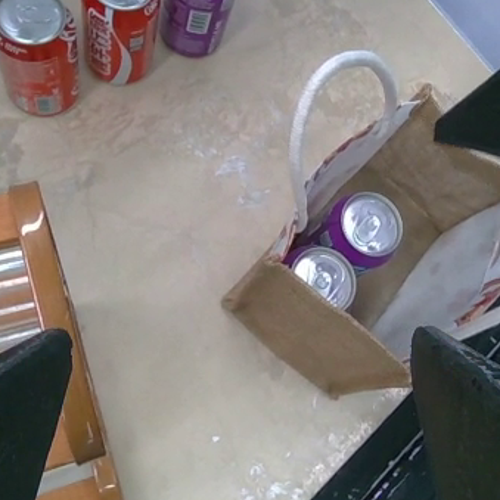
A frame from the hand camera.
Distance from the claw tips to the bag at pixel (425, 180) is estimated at seventeen inches.
